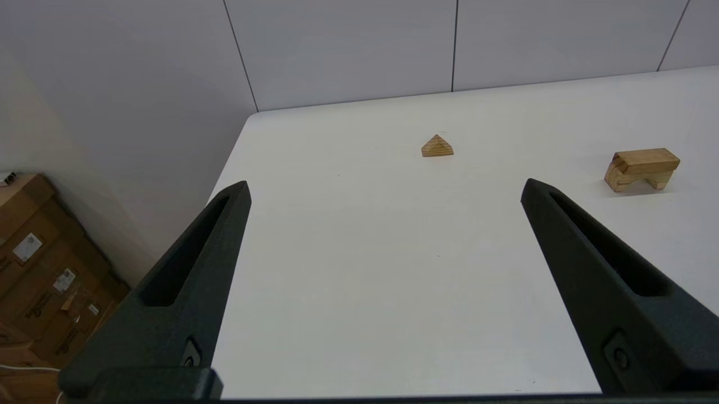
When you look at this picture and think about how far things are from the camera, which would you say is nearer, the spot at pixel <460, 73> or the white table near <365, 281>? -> The white table near <365, 281>.
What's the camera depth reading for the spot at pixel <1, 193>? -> 83.3 cm.
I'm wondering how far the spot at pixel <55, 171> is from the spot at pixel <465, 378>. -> 105.0 cm.
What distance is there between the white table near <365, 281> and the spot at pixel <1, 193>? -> 95.8 cm.
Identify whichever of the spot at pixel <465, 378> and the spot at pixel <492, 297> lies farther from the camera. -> The spot at pixel <492, 297>.
